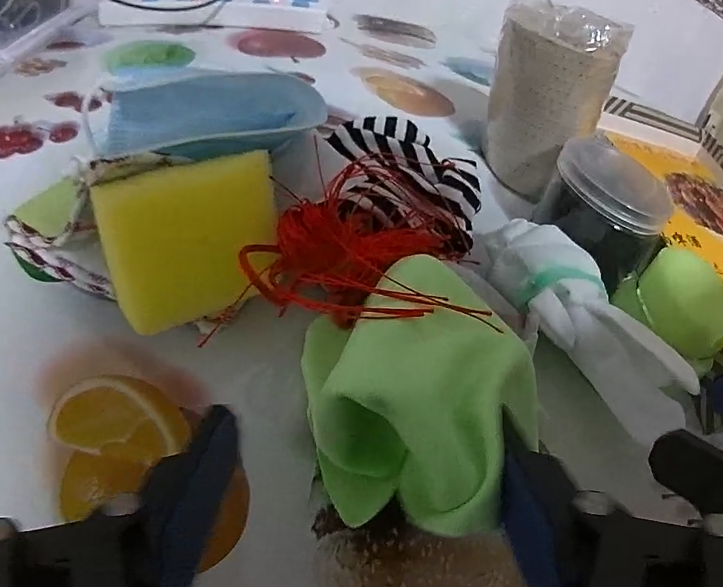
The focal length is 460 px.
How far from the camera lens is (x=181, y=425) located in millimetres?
145

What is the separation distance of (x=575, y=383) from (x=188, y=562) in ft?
0.574

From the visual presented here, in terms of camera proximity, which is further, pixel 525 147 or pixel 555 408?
pixel 525 147

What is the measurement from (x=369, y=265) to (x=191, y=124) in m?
0.087

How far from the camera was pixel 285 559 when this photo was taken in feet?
0.404

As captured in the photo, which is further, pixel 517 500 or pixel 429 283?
pixel 429 283

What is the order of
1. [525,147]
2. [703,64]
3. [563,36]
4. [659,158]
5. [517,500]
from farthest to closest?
[703,64] > [659,158] > [525,147] > [563,36] > [517,500]

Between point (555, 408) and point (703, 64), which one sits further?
point (703, 64)

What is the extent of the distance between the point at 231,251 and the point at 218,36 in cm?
34.5

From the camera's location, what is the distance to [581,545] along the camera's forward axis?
0.219 ft

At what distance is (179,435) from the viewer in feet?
0.467

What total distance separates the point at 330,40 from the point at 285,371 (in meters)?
0.375

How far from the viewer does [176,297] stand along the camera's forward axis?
13.5 centimetres

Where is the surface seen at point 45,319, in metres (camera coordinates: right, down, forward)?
(-0.130, 0.011, 0.157)

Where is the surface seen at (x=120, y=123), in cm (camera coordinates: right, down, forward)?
(-9.2, -6.5, 15.1)

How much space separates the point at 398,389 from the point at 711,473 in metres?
0.094

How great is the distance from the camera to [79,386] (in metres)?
0.144

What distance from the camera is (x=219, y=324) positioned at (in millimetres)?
172

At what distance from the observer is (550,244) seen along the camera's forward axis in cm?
18.1

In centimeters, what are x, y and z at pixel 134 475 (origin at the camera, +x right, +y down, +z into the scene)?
(-7.4, 6.0, 12.9)

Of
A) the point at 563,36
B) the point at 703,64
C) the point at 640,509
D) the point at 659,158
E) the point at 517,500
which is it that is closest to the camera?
the point at 517,500

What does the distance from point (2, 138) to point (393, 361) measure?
289mm

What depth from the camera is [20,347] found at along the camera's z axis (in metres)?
0.145
